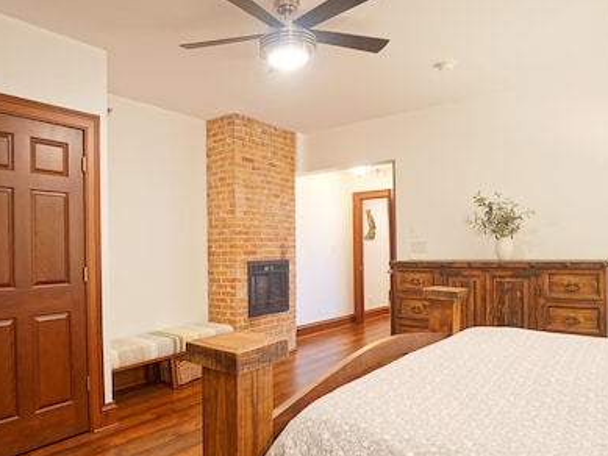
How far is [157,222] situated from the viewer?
3929 mm

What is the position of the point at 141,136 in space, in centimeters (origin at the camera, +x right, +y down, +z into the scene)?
(-155, -86, 385)

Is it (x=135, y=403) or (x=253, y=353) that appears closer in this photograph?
(x=253, y=353)

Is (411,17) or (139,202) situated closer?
(411,17)

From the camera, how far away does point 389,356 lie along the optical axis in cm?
154

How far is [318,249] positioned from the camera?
6.09m

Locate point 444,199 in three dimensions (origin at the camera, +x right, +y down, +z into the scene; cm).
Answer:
(134, -26, 420)

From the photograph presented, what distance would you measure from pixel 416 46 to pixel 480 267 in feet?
5.67

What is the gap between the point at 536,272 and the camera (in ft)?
10.5

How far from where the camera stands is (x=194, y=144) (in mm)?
4336

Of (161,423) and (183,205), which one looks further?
(183,205)

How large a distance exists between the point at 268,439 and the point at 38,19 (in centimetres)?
270

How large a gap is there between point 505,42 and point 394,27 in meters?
0.85

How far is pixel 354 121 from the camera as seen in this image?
4.70m

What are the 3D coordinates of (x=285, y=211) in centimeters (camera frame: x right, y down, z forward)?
(-24, -18, 481)

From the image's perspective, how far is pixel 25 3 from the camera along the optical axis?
7.31ft

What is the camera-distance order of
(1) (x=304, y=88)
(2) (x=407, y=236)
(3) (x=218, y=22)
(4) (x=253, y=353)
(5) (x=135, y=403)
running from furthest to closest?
(2) (x=407, y=236) > (1) (x=304, y=88) > (5) (x=135, y=403) > (3) (x=218, y=22) > (4) (x=253, y=353)

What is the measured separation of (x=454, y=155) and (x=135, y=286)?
3.26 meters

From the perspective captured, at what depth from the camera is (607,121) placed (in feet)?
11.6

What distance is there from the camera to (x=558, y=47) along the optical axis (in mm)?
3121

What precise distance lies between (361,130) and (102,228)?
3.05m

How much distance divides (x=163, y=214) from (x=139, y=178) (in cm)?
41

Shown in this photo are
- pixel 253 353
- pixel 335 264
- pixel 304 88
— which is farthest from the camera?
pixel 335 264
